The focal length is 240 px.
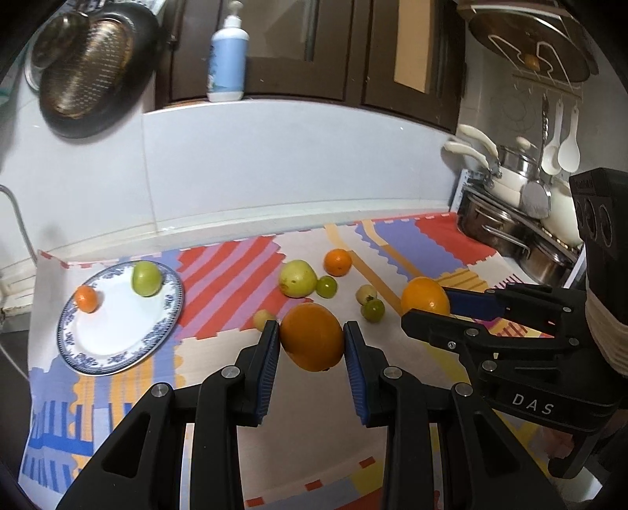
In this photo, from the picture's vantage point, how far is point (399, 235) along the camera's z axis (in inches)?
19.48

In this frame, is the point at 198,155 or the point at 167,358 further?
the point at 198,155

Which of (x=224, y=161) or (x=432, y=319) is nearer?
(x=432, y=319)

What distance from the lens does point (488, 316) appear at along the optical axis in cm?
12.9

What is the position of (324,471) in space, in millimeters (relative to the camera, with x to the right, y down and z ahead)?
(11, 170, 146)

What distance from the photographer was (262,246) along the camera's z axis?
0.407 meters

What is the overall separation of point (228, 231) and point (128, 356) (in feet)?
0.864

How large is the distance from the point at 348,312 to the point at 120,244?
1.276 feet

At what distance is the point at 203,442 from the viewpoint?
0.045m

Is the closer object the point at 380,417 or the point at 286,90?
the point at 380,417

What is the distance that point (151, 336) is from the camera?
0.226 metres

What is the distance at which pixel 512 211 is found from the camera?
41.4 centimetres

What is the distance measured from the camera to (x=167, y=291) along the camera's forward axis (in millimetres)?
290

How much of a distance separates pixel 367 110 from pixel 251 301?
451 millimetres

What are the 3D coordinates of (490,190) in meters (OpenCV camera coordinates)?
(0.462, -0.197, 0.475)

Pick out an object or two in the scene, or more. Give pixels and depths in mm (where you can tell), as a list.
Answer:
- pan [90,70]
- green fruit [146,278]: 267 mm
- colourful mat [220,274]: 343 mm
- blue bottle [228,59]
- blue-rimmed white plate [114,326]: 232 mm

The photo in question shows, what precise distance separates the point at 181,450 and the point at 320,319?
0.084 meters

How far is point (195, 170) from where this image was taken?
1.076ft
